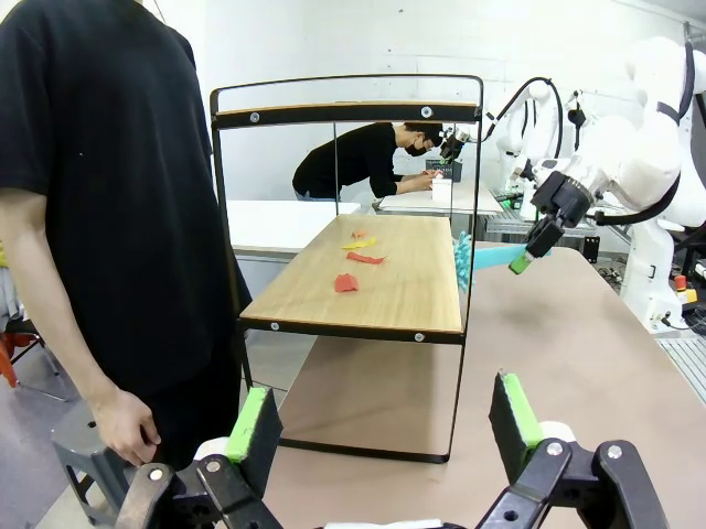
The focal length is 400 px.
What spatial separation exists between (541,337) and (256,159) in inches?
95.61

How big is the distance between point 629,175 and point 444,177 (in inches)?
64.35

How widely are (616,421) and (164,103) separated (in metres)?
0.724

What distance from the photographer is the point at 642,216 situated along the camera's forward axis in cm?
57.0

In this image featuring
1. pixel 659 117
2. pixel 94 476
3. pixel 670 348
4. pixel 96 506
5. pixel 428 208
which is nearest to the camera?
pixel 659 117

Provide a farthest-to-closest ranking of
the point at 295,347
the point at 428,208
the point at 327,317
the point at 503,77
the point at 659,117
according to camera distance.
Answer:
the point at 503,77 > the point at 295,347 > the point at 428,208 > the point at 659,117 > the point at 327,317

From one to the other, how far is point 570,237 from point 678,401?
1632 millimetres

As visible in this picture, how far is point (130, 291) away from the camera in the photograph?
1.455 feet

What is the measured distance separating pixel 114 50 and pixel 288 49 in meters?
2.872

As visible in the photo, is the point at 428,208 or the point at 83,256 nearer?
the point at 83,256

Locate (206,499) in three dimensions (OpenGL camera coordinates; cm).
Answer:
(-3.8, -5.9, -8.7)

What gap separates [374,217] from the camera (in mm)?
664

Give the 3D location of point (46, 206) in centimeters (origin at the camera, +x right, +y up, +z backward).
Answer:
(-34.8, 7.3, -35.5)

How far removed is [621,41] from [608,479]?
4.130 metres

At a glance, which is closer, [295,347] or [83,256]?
[83,256]

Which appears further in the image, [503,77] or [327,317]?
[503,77]

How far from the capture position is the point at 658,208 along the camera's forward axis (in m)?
0.535

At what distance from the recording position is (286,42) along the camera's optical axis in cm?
275.9

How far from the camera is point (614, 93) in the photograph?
2.822 metres

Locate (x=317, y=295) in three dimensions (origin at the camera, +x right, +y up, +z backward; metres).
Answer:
(-0.036, -0.025, -0.390)

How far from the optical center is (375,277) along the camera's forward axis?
16.99 inches

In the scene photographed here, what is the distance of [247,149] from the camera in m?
2.495

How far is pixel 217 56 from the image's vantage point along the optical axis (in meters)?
1.927
